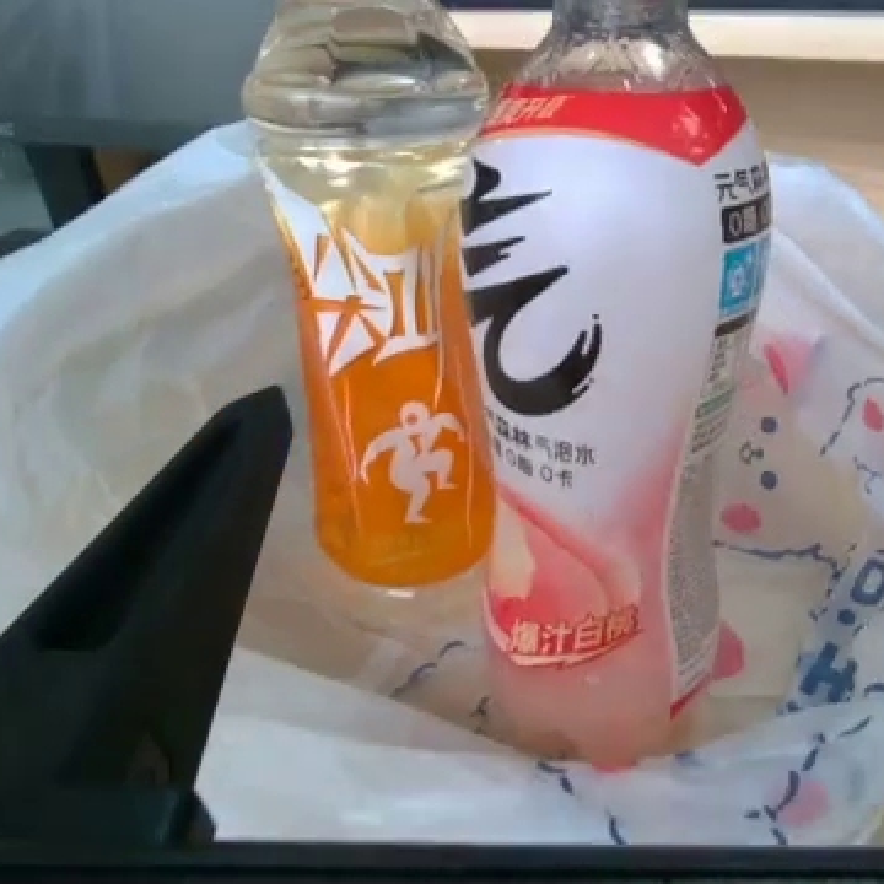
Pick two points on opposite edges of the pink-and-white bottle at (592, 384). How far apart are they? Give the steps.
Actual size: about 5.2 cm
Endpoints: (487, 384), (737, 384)
Size in pixels = 737 - 487 = 250 px
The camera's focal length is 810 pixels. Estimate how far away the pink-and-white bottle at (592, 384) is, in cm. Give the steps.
Depth = focal length * actual size / size in pixels = 810 * 5.2 / 250 = 16.8 cm
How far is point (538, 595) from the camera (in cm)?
19.4
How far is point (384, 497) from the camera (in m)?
0.25
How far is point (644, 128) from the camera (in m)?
0.14
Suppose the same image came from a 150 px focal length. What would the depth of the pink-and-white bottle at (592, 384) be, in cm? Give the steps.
Depth = focal length * actual size / size in pixels = 150 * 5.2 / 250 = 3.1 cm
